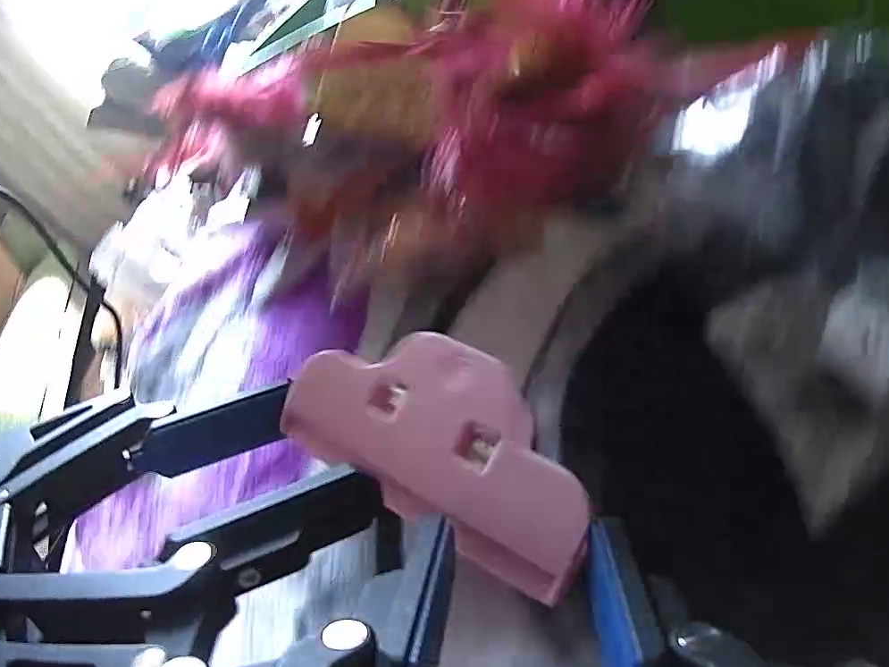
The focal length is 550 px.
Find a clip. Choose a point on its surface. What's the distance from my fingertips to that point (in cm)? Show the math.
Where the fingertips would meet: at (523, 545), depth: about 12.9 cm
Clip: at (445, 438), depth: about 13.0 cm
Ahead = object depth - fingertip depth = 13.0 - 12.9 = 0.1 cm
Right of the fingertips: about -1.9 cm
Down from the fingertips: about -2.6 cm
Total distance = sqrt(ahead^2 + right^2 + down^2) = sqrt(0.1^2 + (-1.9)^2 + (-2.6)^2) = 3.2 cm
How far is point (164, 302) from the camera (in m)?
0.321
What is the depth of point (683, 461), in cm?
13.5
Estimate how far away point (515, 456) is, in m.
0.123
